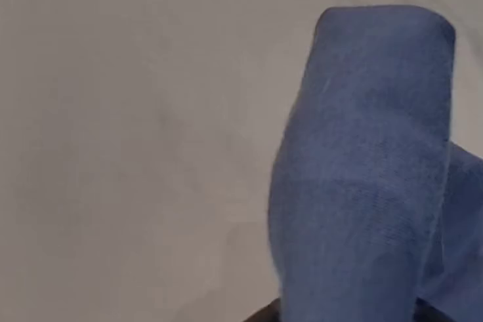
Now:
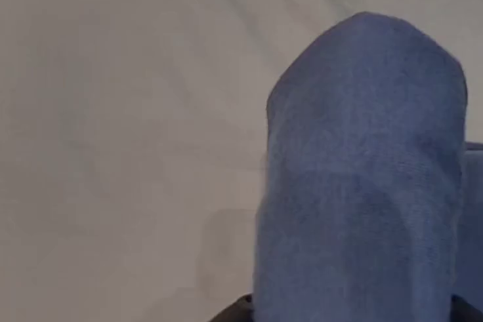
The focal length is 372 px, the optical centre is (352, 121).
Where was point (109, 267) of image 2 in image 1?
[274, 285]
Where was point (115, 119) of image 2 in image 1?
[278, 145]
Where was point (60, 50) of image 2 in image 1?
[209, 65]
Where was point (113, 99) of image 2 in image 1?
[275, 124]
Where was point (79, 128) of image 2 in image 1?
[239, 148]
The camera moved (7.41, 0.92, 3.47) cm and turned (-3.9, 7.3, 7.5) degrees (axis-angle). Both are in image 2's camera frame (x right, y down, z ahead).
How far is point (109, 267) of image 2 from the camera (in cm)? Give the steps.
Same point in image 1: (274, 285)
Lens distortion: too large to triangulate
Depth by eye ≈ 16.7 cm
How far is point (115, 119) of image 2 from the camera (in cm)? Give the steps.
Same point in image 1: (278, 145)
Lens distortion: too large to triangulate
Depth by eye ≈ 21.4 cm
